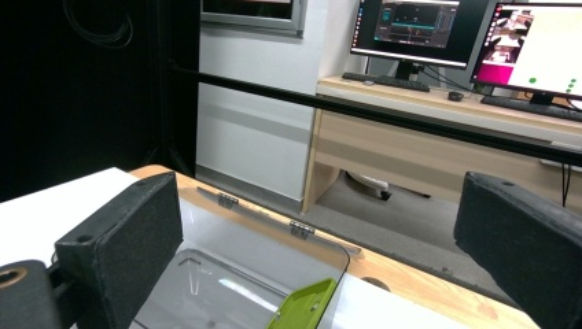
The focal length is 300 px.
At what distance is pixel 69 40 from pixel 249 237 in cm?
130.2

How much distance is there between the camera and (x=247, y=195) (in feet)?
5.783

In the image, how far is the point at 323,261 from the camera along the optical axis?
333 mm

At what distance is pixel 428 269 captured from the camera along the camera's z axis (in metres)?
1.387

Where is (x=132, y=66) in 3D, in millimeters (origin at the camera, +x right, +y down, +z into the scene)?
(-748, -464, 1405)

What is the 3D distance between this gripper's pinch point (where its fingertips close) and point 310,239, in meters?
0.231

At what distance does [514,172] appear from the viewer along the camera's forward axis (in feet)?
3.773

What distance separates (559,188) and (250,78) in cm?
137.3

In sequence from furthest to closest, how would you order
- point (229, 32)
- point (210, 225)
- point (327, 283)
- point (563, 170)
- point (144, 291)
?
1. point (229, 32)
2. point (563, 170)
3. point (210, 225)
4. point (327, 283)
5. point (144, 291)

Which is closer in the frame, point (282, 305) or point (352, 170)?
point (282, 305)

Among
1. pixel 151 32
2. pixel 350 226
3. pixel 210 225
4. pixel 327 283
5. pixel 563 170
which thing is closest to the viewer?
pixel 327 283

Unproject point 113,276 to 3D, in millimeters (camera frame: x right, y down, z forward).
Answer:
(-37, 24, 62)

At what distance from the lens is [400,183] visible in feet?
4.588

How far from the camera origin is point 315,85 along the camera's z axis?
1.374 meters

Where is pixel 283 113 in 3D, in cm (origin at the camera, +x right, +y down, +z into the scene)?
(-3.5, -26.1, 152.3)

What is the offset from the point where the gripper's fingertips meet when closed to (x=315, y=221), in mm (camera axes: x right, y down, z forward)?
(126, 307, 1521)

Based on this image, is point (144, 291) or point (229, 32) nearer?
point (144, 291)

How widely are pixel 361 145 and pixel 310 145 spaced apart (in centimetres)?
25.4

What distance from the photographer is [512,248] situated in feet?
0.242

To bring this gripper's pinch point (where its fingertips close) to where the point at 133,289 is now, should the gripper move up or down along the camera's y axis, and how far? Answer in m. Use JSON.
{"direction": "down", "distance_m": 0.023}

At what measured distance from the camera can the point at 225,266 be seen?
39.8 centimetres

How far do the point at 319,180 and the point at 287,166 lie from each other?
0.763 ft

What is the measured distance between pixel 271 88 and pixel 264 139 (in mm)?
468

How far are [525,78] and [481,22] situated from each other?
0.320 metres

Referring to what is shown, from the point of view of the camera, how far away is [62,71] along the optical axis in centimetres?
119.2

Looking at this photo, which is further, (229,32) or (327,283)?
(229,32)

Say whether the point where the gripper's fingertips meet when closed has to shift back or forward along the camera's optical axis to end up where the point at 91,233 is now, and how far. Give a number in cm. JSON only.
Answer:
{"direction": "back", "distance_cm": 5.2}
